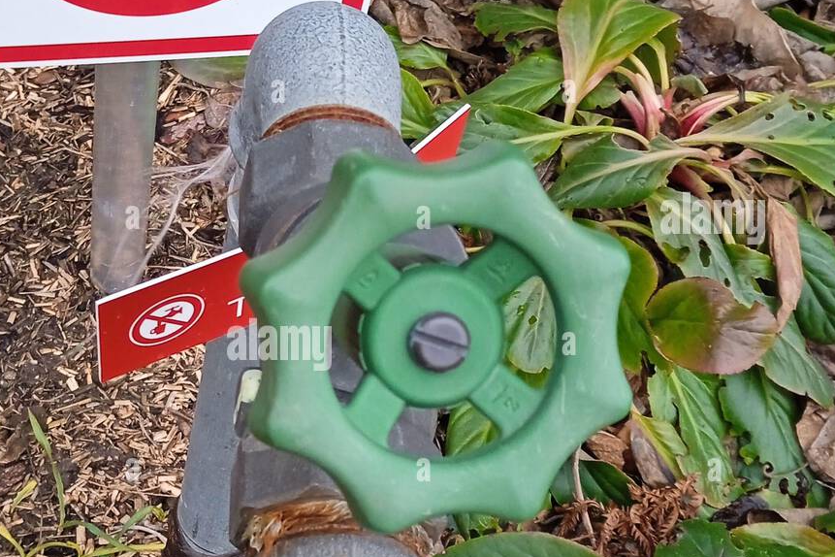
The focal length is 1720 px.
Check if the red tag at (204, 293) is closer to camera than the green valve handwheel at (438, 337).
no
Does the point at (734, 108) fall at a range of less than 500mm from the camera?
no
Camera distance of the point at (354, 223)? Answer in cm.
It's roughly 34.6cm from the lens.
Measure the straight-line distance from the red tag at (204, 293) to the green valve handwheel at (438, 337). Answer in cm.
Best guess: 11.5cm.
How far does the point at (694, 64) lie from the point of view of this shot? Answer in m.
0.891m from the camera.
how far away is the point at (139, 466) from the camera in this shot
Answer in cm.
Its depth is about 73.1cm.
